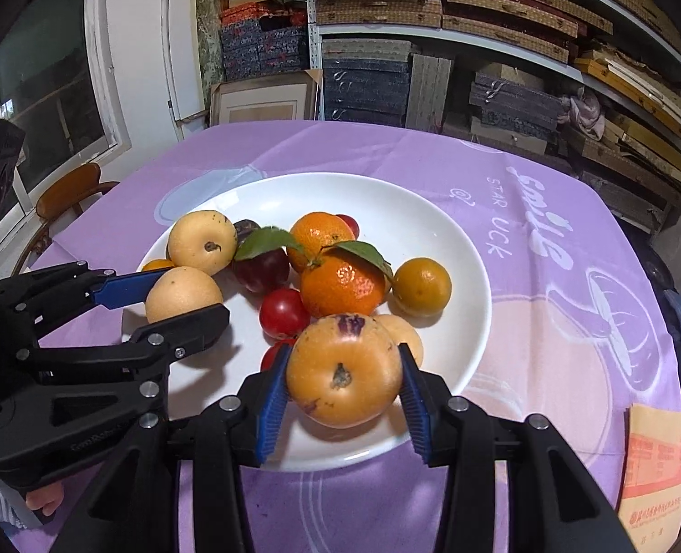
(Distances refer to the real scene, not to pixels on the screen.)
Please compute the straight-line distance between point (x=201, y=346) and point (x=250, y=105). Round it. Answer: 141 centimetres.
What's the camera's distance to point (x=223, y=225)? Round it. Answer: 17 centimetres.
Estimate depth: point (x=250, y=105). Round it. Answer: 115 centimetres.
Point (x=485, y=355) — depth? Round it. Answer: 17 centimetres.
